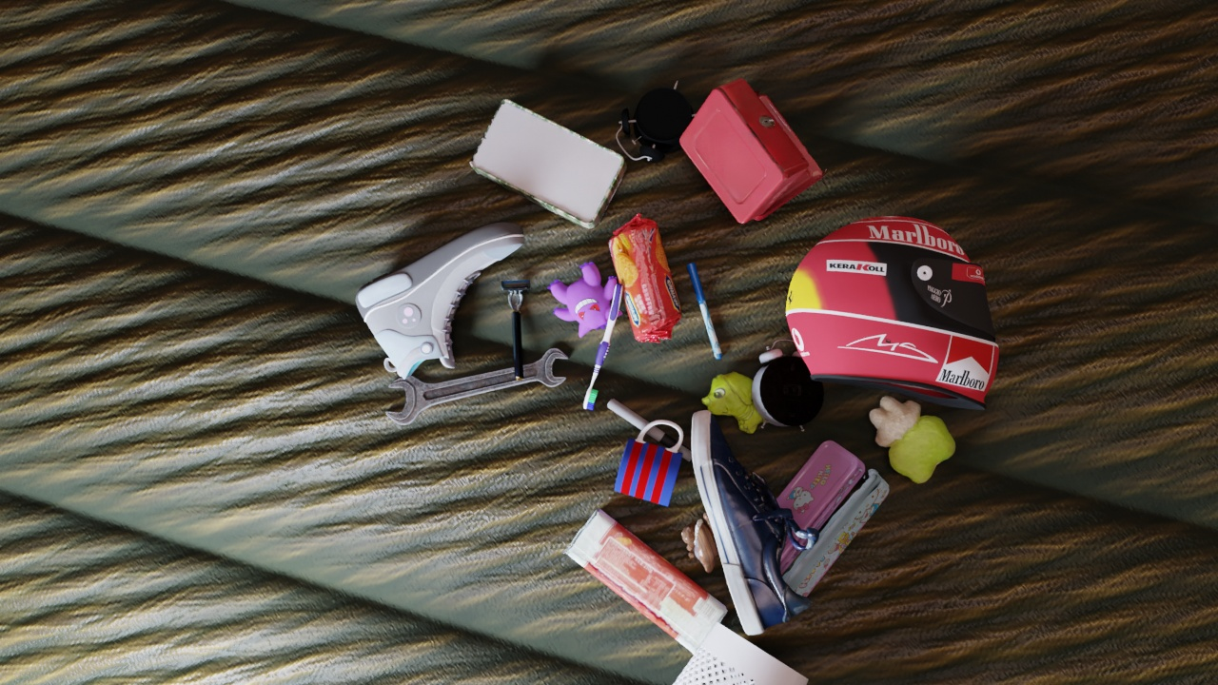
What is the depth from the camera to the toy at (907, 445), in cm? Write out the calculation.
Edges: (882, 397), (946, 460)
Real size parallel to the image plane ≈ 12.1 cm
Apparent size = √((946 − 882)² + (460 − 397)²) = 90 px
Focal length ≈ 870 px
Distance from the camera = focal length × real size ÷ apparent size = 870 × 12.1 ÷ 90 = 117.0 cm
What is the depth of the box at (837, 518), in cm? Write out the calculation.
Edges: (874, 468), (784, 580)
Real size parallel to the image plane ≈ 19.4 cm
Apparent size = √((874 − 784)² + (580 − 468)²) = 144 px
Distance from the camera = focal length × real size ÷ apparent size = 870 × 19.4 ÷ 144 = 117.2 cm
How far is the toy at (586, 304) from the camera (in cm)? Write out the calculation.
Edges: (583, 264), (582, 337)
Real size parallel to the image plane ≈ 10.3 cm
Apparent size = √((583 − 582)² + (337 − 264)²) = 73 px
Distance from the camera = focal length × real size ÷ apparent size = 870 × 10.3 ÷ 73 = 122.8 cm
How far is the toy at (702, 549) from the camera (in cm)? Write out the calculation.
Edges: (688, 525), (711, 573)
Real size parallel to the image plane ≈ 7.2 cm
Apparent size = √((711 − 688)² + (573 − 525)²) = 53 px
Distance from the camera = focal length × real size ÷ apparent size = 870 × 7.2 ÷ 53 = 118.2 cm
